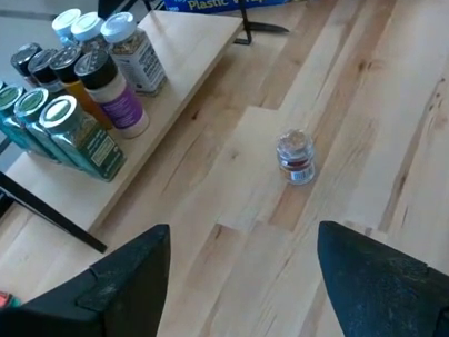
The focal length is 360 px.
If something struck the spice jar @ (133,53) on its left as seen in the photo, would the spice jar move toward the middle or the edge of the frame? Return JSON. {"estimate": "the middle"}
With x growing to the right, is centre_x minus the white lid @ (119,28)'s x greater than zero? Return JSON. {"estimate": "yes"}
